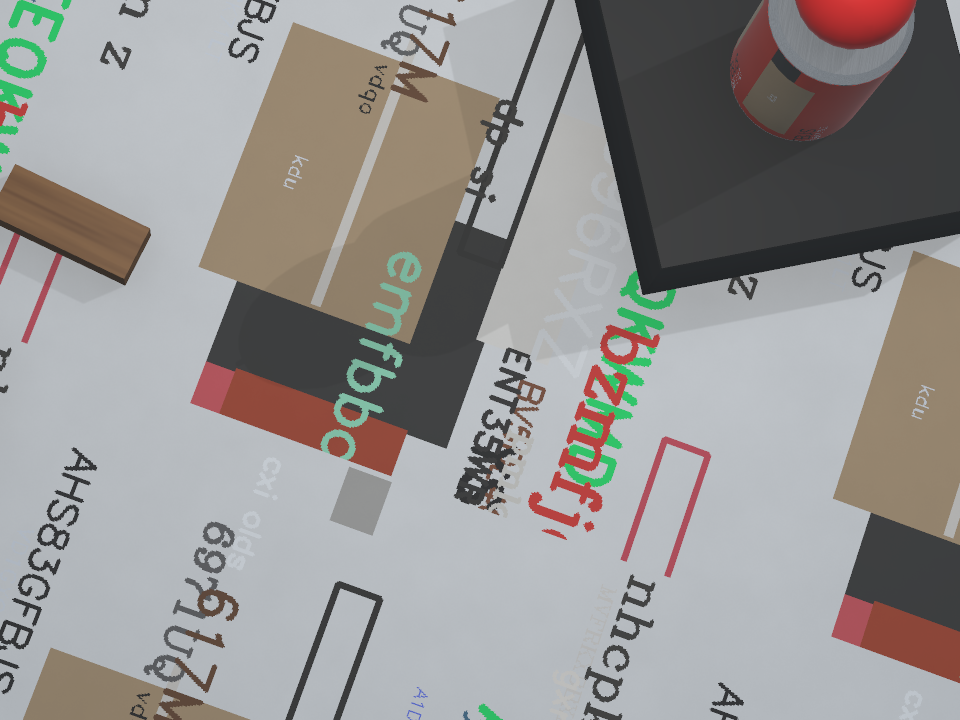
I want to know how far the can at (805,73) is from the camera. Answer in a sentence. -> From the look of it, the can at (805,73) is 1.30 meters from the camera.
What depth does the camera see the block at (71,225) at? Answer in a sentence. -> In this image, the depth of the block at (71,225) is roughly 1.41 meters.
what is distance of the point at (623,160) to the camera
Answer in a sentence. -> The point at (623,160) has a depth from the camera of 1.42 meters.
